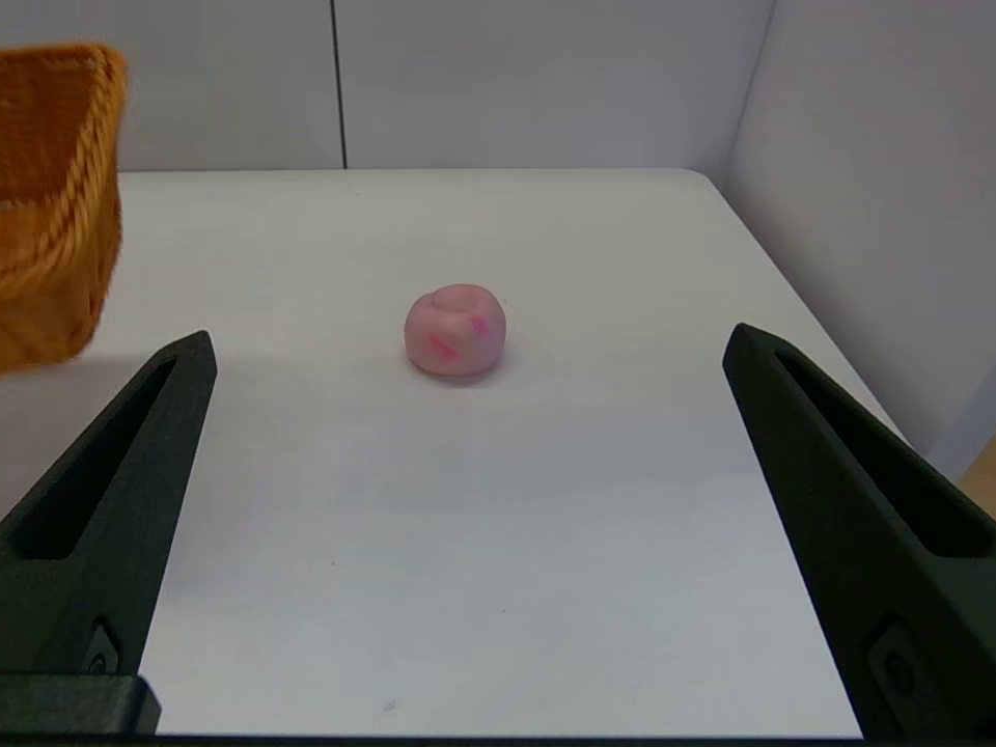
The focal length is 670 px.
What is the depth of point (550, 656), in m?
0.281
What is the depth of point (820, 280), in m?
0.500
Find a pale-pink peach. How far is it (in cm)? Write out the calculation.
Position in the image: (453, 320)
Endpoints: (405, 330), (504, 330)
Size in the image = 504 - 405 = 99 px
True size ≈ 6.0 cm
Distance = focal length × true size / size in the image = 670 × 6.0 / 99 = 40.6 cm
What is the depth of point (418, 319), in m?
0.405
